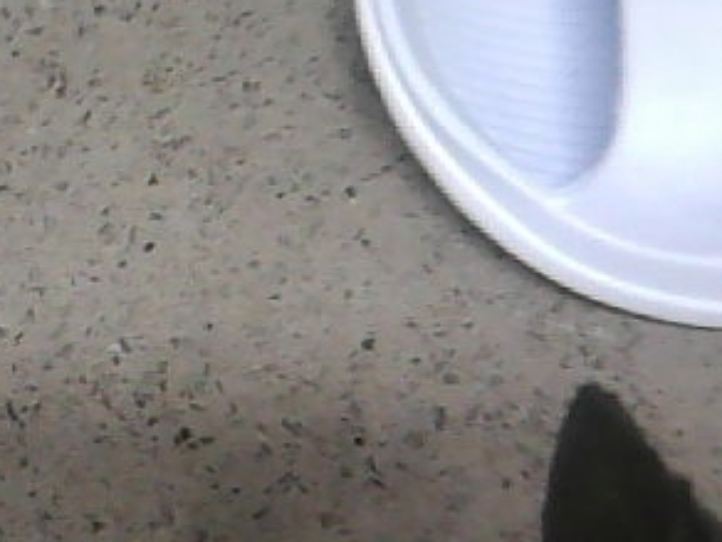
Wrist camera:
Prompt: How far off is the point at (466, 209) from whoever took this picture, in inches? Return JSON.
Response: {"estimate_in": 9.4}

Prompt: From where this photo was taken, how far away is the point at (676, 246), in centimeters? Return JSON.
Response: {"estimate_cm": 23.3}

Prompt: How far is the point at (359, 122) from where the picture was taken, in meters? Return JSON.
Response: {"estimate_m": 0.261}

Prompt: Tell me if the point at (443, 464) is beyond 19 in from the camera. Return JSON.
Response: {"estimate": false}

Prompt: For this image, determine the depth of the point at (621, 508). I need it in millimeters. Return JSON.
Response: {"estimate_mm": 106}

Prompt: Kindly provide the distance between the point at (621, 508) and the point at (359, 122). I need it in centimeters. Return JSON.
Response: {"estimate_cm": 16.5}

